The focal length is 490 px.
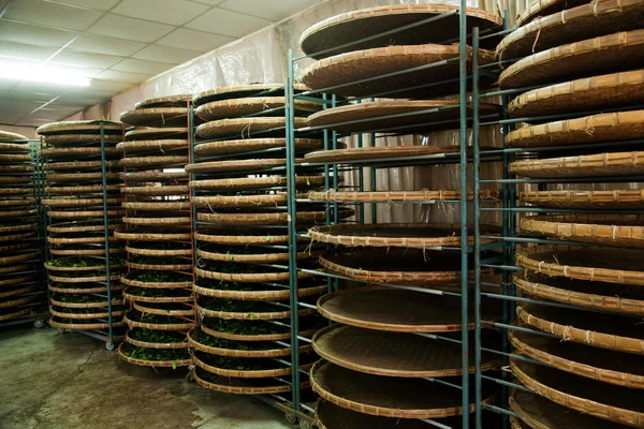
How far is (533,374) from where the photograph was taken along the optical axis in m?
2.34

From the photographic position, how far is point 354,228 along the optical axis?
3584 millimetres

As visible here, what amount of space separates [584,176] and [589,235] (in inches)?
18.8

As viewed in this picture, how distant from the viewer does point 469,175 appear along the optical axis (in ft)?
11.9

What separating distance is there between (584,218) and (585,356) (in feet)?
2.88

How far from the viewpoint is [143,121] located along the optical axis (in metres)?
5.14

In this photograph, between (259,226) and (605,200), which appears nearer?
(605,200)

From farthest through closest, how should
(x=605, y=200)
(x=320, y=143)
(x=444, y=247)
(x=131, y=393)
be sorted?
(x=131, y=393)
(x=320, y=143)
(x=444, y=247)
(x=605, y=200)

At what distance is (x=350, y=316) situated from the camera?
9.45 ft

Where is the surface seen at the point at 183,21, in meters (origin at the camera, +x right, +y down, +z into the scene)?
(-1.52, -2.10, 5.32)

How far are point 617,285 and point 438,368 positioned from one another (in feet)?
3.25

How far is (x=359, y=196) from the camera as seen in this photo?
109 inches

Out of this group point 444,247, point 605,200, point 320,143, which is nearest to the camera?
point 605,200

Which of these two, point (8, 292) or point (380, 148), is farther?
point (8, 292)

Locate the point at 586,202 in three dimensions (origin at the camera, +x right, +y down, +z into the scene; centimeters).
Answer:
(108, -5, 199)

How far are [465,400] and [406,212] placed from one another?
6.40ft

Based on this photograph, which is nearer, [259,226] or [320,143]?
[320,143]

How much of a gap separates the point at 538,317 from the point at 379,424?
4.53ft

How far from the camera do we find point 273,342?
407 cm

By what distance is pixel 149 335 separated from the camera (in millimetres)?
5094

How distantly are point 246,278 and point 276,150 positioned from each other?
1.03m

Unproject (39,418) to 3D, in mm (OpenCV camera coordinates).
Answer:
(-2397, 1733, 4129)

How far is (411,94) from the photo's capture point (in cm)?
353
